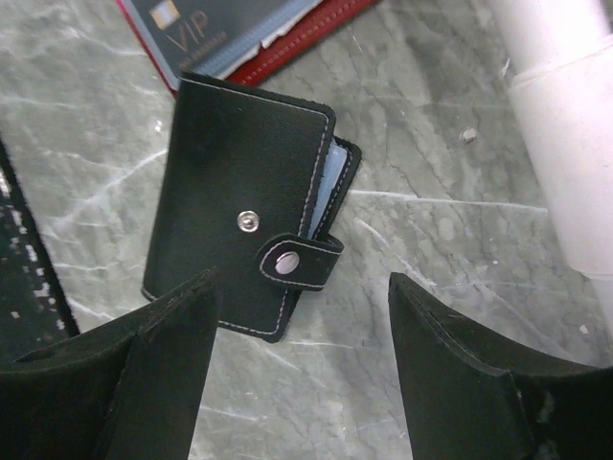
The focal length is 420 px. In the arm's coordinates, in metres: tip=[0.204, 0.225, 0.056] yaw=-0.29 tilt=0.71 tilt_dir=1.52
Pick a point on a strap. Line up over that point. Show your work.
Strap: at (300, 261)
Where the gripper would land: (311, 269)
Offset right in the picture ~ -0.004 m
Offset up in the picture ~ 0.004 m
Picture right, in the arm's axes = (cos(yaw), sin(yaw)) = (cos(-0.29), sin(-0.29)) = (0.958, -0.286)
Picture up, in the arm's axes = (-sin(yaw), cos(yaw)) = (0.286, 0.958)
Move = offset right * picture right + offset up * picture up = -0.004 * (0.958, -0.286) + 0.004 * (0.286, 0.958) = (-0.003, 0.005) m
Target = tip + move = (0.204, 0.225) + (-0.003, 0.005) = (0.201, 0.230) m
Distance to move = sqrt((-0.003)**2 + 0.005**2) = 0.006 m
Lined up to begin with (within 0.02 m)? 0.006 < 0.02, so yes
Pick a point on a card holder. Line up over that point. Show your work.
Card holder: at (235, 206)
Where the gripper would land: (311, 269)
Offset right in the picture ~ -0.034 m
Offset up in the picture ~ 0.023 m
Picture right, in the arm's axes = (cos(yaw), sin(yaw)) = (cos(-0.29), sin(-0.29)) = (0.958, -0.286)
Picture up, in the arm's axes = (-sin(yaw), cos(yaw)) = (0.286, 0.958)
Move = offset right * picture right + offset up * picture up = -0.034 * (0.958, -0.286) + 0.023 * (0.286, 0.958) = (-0.026, 0.032) m
Target = tip + move = (0.204, 0.225) + (-0.026, 0.032) = (0.178, 0.257) m
Distance to move = sqrt((-0.026)**2 + 0.032**2) = 0.041 m
Lined up to begin with (within 0.02 m)? 0.041 >= 0.02, so no
